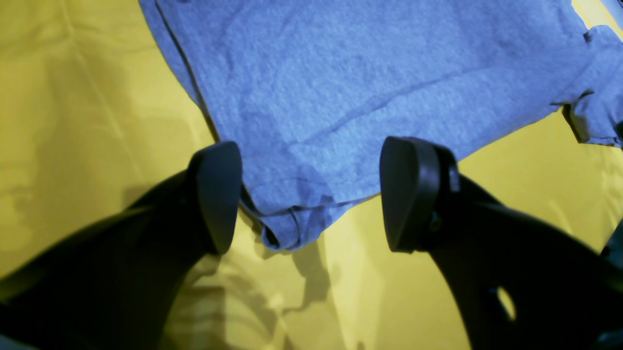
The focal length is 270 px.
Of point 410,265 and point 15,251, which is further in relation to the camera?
point 410,265

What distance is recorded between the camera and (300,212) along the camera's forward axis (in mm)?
188

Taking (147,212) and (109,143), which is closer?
(147,212)

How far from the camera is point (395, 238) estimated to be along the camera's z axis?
86mm

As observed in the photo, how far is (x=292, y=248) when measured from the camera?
0.183 m

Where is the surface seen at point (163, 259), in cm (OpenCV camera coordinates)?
(-3.9, 2.1, 6.8)

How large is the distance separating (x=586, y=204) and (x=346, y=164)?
303 millimetres

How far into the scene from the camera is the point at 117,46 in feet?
0.625

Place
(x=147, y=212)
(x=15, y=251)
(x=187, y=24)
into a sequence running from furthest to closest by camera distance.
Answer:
(x=187, y=24), (x=15, y=251), (x=147, y=212)

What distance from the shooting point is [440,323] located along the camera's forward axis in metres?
0.210

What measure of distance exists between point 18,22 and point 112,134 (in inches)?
3.98

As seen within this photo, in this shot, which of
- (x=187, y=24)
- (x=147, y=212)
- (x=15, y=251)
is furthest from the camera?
(x=187, y=24)

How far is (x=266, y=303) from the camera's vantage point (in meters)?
0.178

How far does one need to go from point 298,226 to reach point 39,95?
187mm

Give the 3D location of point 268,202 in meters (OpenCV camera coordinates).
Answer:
(-0.033, 0.017, 0.183)

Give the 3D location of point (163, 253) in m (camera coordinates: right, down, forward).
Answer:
(-0.039, 0.019, 0.068)

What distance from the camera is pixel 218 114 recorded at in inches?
7.52

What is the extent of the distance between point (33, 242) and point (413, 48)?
1.138ft

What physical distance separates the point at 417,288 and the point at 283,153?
0.152 meters

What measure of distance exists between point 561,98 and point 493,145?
0.139 metres

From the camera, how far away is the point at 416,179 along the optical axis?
7.4 cm

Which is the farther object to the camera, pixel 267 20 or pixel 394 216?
pixel 267 20

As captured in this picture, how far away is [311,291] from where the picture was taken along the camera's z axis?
189 mm
